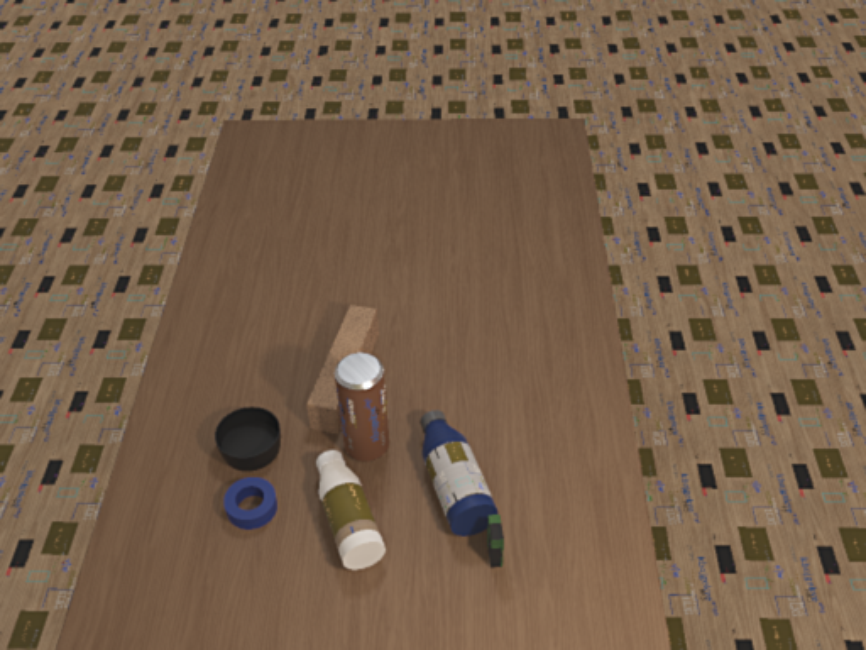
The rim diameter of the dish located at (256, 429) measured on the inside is 7.3 cm.
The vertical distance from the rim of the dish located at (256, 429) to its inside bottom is 2.4 cm.
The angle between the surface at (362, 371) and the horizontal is 0 degrees.
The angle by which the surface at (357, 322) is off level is 0 degrees.
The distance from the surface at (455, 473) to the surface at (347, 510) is 12.2 cm.
